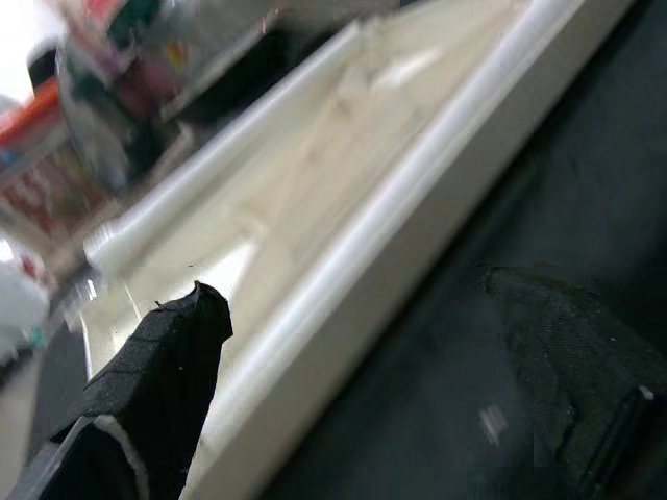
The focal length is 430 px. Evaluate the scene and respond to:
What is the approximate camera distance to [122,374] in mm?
66

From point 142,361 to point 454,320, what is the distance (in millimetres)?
156

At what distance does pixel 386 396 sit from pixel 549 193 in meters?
0.132

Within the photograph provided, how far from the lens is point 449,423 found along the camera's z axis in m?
0.164

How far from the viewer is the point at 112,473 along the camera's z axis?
0.060 metres

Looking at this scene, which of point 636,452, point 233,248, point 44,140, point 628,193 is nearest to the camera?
point 636,452

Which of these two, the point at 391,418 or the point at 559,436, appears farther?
the point at 391,418

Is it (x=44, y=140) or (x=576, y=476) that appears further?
(x=44, y=140)

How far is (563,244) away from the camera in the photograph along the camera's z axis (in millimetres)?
191

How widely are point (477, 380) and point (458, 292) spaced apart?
0.050 metres

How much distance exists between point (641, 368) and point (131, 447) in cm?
7.5

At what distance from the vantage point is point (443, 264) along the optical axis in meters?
0.226

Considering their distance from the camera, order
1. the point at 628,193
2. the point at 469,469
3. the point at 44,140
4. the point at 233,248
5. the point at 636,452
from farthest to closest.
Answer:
the point at 44,140, the point at 233,248, the point at 628,193, the point at 469,469, the point at 636,452

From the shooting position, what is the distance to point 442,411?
16.9cm

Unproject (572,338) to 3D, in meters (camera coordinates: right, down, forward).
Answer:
(0.040, 0.015, 0.071)

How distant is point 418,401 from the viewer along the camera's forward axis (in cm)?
17.9

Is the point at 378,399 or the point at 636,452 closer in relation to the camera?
the point at 636,452

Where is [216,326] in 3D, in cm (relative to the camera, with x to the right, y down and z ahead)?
(-2.7, 1.7, 9.6)

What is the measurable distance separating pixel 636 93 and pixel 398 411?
0.703ft

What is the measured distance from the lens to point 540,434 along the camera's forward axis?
0.078 m

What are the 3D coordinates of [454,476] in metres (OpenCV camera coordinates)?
(0.042, 0.080, 0.149)

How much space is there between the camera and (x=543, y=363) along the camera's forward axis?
0.079 metres
